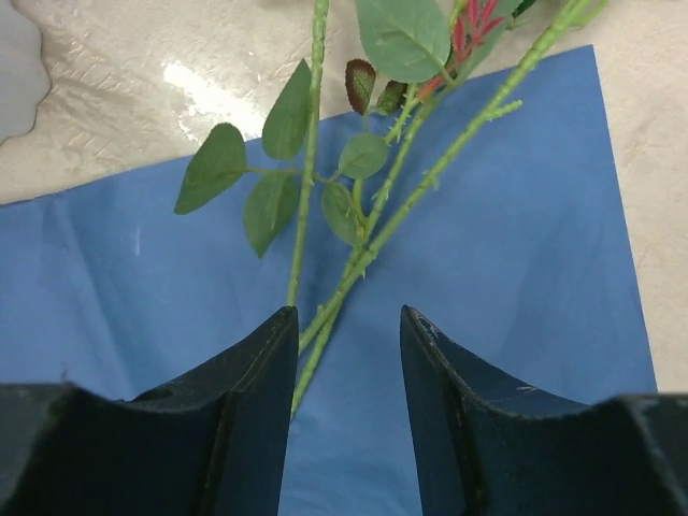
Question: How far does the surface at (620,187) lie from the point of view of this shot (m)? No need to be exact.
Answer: 0.21m.

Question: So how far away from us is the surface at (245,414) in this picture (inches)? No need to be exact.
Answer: 3in.

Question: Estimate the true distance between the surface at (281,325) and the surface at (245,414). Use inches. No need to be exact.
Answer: 2in.

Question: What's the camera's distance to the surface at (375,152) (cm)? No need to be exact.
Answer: 18cm.

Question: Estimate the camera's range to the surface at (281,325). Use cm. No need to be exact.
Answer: 12cm.

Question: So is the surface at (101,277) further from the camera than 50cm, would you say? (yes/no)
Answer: No.

